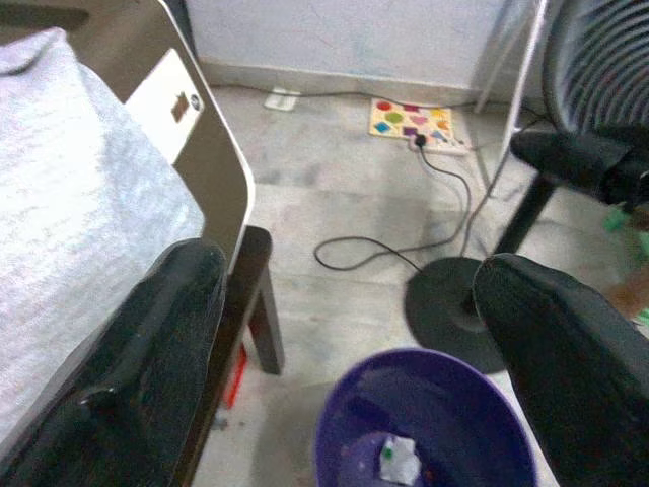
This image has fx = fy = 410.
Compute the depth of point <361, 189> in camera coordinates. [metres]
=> It's about 1.203 m away.
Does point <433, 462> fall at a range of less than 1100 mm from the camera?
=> yep
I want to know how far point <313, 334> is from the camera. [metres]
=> Around 0.934 m.
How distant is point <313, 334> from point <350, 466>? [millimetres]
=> approx 279 mm
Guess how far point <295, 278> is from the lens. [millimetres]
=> Roughly 1018 mm from the viewpoint.
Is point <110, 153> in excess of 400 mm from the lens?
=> nope
